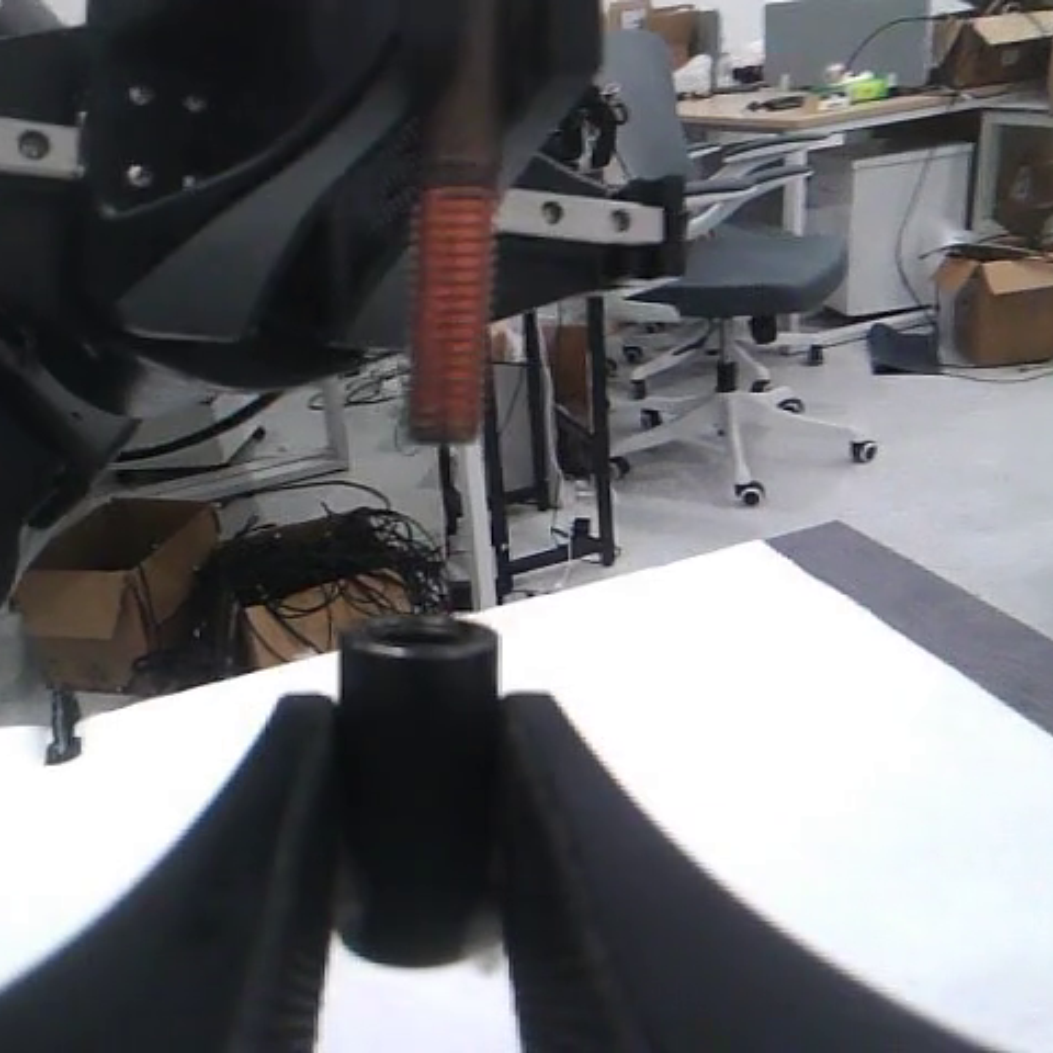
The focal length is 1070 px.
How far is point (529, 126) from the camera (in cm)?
11.6
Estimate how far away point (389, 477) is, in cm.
292.3
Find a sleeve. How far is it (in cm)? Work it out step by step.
Pixel: (415, 757)
Opposite edges: (417, 615), (417, 966)
Size in the image = 966 - 615 = 351 px
Physical size ~ 3.5 cm
Depth = focal length * physical size / size in the image = 1070 * 3.5 / 351 = 10.7 cm
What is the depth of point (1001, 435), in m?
2.670
